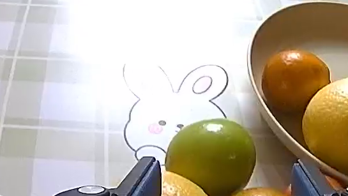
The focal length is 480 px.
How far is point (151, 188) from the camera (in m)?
0.127
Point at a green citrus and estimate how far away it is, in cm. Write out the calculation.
Pixel: (212, 153)
Edges: (178, 131), (250, 179)
Apparent span = √((250 - 178)² + (179 - 131)²) = 87 px
Real span ≈ 4.4 cm
Depth = focal length · real span / apparent span = 480 · 4.4 / 87 = 24.3 cm
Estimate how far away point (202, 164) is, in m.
0.232
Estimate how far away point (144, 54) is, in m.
0.336
